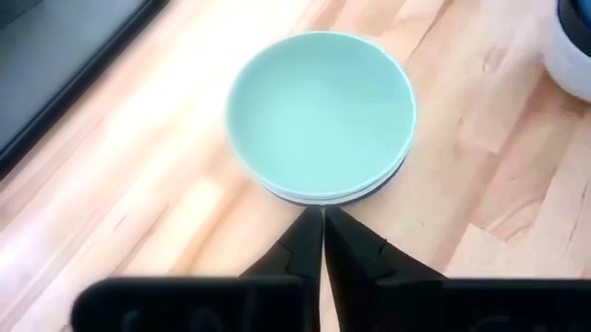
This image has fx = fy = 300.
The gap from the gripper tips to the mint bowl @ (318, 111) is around nineteen centimetres.
